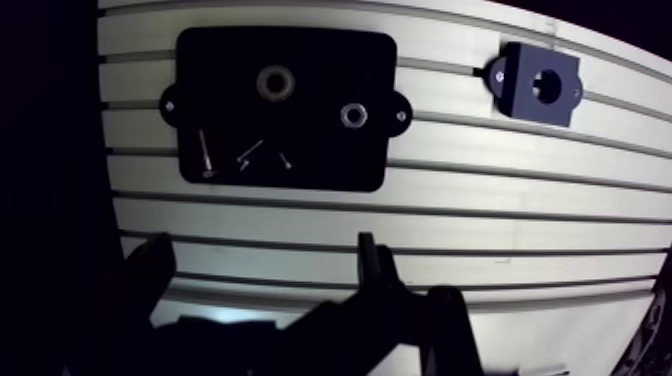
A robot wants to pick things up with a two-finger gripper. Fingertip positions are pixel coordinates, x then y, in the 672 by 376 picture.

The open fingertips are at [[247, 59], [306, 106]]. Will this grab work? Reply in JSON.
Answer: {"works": true}

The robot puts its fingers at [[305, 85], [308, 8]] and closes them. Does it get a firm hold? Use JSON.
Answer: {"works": false, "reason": "misses"}

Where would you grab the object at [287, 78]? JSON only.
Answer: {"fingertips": [[260, 58], [293, 107]]}

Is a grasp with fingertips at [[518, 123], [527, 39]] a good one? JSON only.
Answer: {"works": true}

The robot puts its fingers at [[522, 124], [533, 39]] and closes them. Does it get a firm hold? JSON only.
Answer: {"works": true}

